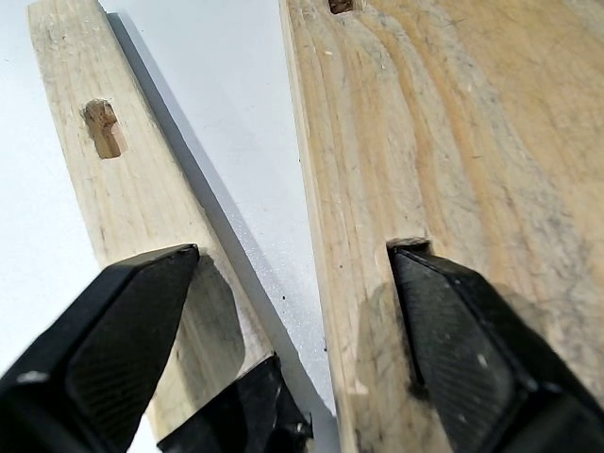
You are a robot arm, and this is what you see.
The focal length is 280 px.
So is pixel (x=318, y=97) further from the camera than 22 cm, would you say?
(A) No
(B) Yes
A
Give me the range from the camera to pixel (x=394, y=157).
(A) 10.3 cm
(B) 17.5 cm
A
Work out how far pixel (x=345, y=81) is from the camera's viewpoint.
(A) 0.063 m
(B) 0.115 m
B
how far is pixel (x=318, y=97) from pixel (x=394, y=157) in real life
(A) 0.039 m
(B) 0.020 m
A
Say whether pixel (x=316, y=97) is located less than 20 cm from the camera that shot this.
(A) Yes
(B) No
A
